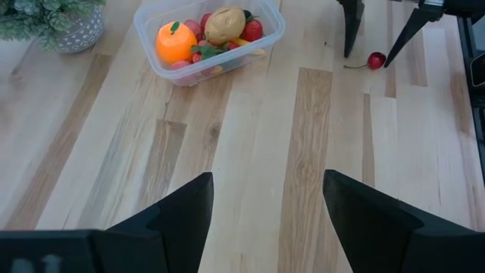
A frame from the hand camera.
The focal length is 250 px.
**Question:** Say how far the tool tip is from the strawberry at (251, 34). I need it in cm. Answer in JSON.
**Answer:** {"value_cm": 28.0}

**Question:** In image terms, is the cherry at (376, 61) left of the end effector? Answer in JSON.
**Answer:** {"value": false}

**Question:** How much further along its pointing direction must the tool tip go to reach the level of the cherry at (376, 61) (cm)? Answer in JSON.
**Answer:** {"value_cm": 25.2}

